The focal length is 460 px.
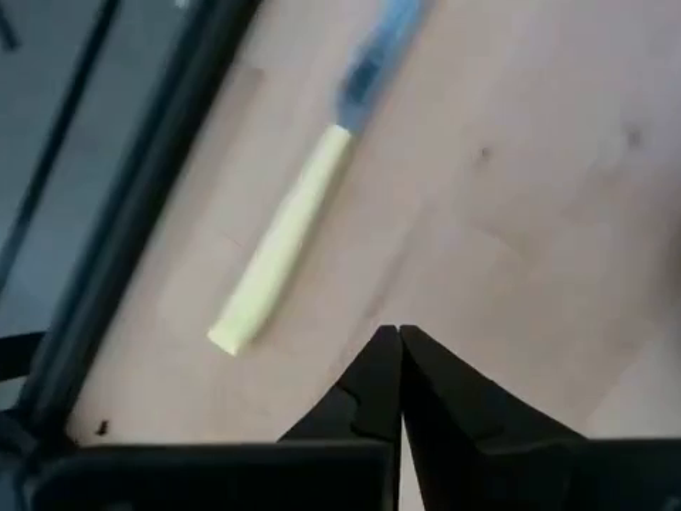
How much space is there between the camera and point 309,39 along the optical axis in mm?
200

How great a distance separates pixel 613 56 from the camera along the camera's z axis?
160mm

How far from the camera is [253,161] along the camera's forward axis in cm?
20.9

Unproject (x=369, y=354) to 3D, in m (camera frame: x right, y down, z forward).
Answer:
(0.006, 0.019, 0.088)

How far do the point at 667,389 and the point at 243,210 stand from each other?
0.180 metres

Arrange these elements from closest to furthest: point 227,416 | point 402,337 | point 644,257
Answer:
point 402,337 → point 644,257 → point 227,416

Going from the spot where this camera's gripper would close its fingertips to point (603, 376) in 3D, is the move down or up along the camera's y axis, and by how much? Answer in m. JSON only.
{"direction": "down", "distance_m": 0.023}

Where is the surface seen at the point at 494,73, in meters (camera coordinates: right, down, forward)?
(0.059, -0.070, 0.174)

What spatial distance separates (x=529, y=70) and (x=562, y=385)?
11.7cm

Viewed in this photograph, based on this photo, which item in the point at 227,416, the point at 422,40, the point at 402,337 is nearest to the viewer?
the point at 402,337

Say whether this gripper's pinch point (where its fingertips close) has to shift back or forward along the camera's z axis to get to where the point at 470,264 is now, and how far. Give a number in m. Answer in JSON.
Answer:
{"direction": "forward", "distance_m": 0.068}

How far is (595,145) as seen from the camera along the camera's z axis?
6.37 inches

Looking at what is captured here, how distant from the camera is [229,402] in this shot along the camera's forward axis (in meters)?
0.214

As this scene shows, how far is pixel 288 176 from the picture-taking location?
0.203 meters

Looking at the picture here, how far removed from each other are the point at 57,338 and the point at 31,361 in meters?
0.026

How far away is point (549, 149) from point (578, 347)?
0.239 ft

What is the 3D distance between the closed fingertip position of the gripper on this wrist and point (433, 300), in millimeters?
77

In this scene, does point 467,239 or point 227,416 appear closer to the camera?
point 467,239

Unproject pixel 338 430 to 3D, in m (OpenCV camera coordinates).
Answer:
(0.000, 0.023, 0.060)

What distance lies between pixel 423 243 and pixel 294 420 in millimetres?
97

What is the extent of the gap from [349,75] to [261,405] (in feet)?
0.490

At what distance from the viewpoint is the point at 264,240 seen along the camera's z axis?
0.207 metres

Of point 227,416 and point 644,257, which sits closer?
point 644,257

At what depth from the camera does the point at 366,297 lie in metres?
0.191

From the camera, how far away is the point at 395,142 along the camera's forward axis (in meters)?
0.187

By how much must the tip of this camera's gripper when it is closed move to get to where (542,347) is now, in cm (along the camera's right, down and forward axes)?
(6.2, 1.4, 5.9)

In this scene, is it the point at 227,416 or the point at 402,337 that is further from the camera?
the point at 227,416
